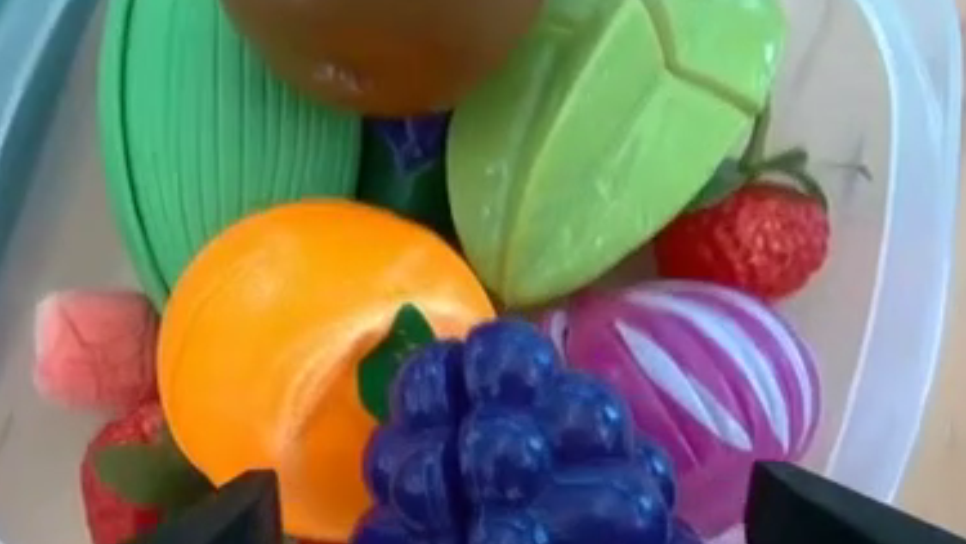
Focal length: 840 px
Measured at the fingertips, my distance to the tupperware at x=890, y=326 is 7.2 centimetres.
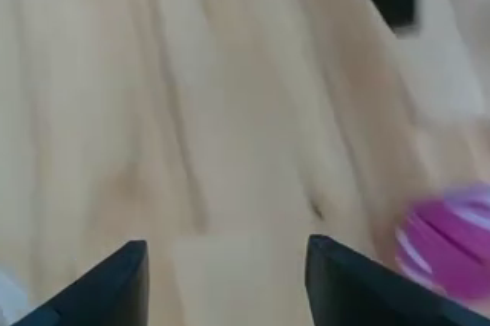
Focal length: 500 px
Measured at the fingertips, my distance to the striped ball is 12.7 centimetres.
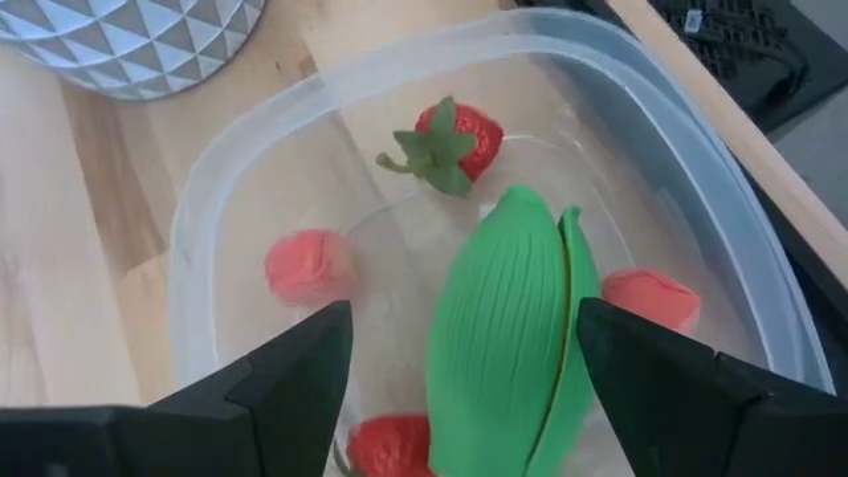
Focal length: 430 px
Measured at the fingertips, my distance to the green pod at x=510, y=330 is 1.2 centimetres.
